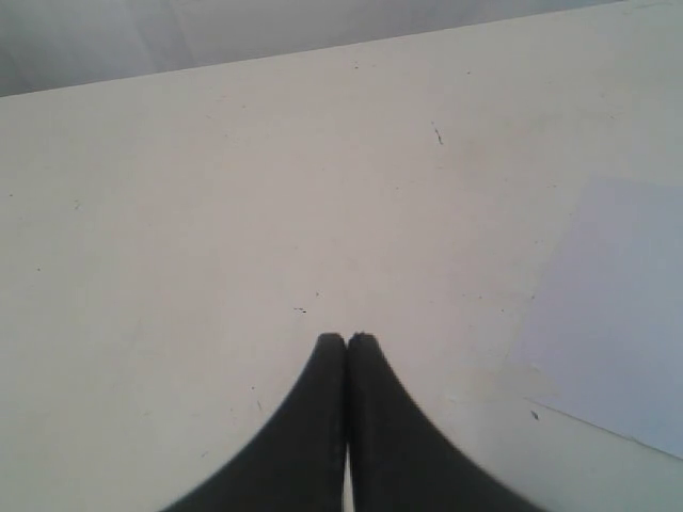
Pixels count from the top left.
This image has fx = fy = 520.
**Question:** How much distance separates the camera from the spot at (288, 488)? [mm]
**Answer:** Around 63 mm

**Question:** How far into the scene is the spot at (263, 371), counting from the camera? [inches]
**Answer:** Around 12.0 in

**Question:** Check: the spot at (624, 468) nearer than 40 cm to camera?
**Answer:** Yes

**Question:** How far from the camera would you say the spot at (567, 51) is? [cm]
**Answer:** Around 57.3 cm

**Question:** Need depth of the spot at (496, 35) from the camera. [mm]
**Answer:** Around 636 mm

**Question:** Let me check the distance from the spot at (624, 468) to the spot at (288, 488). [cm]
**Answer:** Around 23.0 cm

